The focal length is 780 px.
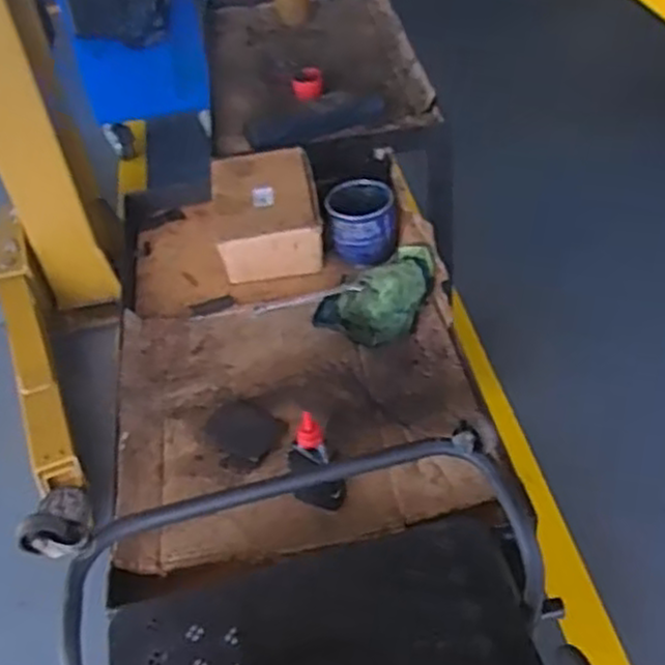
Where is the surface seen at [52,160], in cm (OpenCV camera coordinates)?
(-82.4, -50.7, 237.2)

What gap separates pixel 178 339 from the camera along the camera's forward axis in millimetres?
1152

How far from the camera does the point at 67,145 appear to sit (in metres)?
2.397

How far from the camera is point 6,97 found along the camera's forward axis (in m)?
2.227

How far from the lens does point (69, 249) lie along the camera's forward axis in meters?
2.534

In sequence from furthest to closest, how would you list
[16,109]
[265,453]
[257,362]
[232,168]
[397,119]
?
[16,109]
[397,119]
[232,168]
[257,362]
[265,453]

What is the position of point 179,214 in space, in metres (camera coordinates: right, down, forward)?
(-0.272, -0.209, 1.420)

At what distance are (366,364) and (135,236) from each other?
0.515 metres

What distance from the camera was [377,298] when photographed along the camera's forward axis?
44.29 inches

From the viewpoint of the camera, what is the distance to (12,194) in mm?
2383

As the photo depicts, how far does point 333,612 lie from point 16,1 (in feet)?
6.951

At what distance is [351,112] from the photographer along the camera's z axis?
5.216ft

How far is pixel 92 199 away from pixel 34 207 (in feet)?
0.558

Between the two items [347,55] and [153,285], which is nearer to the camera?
[153,285]

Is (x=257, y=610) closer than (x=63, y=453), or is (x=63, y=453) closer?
(x=257, y=610)

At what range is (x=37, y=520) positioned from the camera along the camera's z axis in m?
0.676

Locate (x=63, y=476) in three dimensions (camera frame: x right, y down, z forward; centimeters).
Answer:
(-64.7, 34.9, 191.0)

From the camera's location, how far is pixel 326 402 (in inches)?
38.74

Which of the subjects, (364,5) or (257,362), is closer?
(257,362)

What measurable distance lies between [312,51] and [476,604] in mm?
1647

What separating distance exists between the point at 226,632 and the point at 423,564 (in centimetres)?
18.9

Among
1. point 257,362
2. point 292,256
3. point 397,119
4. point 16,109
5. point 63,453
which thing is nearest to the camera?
point 257,362

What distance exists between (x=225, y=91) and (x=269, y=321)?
74.3 centimetres
